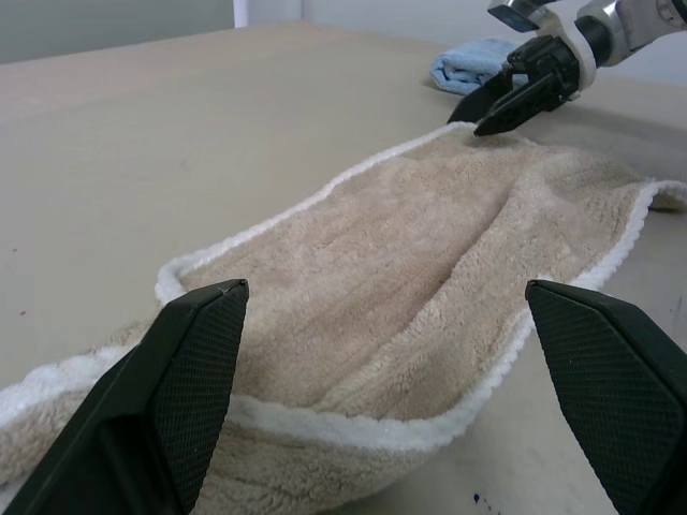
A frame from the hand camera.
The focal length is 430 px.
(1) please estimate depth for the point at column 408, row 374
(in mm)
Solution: 147 mm
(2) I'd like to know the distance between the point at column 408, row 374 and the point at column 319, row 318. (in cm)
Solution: 5.2 cm
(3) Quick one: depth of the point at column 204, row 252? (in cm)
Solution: 22.7 cm
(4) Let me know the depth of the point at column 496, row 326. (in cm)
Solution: 18.1 cm
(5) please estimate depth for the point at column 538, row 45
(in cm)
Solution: 34.0 cm
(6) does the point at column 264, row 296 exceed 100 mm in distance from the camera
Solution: Yes
